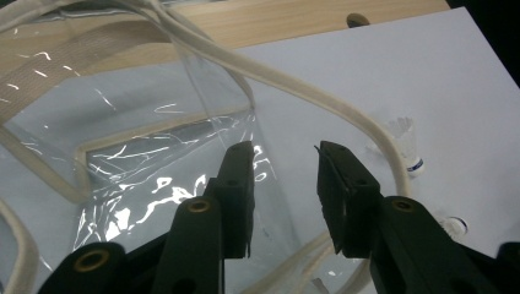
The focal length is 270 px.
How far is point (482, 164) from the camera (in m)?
0.416
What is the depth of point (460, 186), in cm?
39.3
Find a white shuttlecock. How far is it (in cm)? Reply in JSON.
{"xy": [401, 129], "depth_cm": 34.0}
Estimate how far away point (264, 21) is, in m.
0.423
